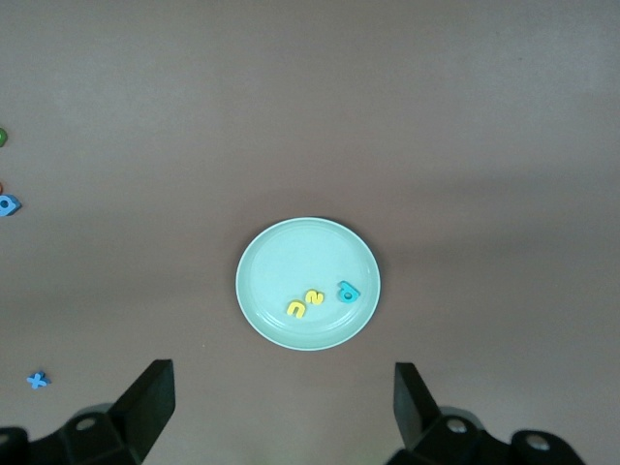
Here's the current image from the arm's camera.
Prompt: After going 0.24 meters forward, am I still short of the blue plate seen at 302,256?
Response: Yep

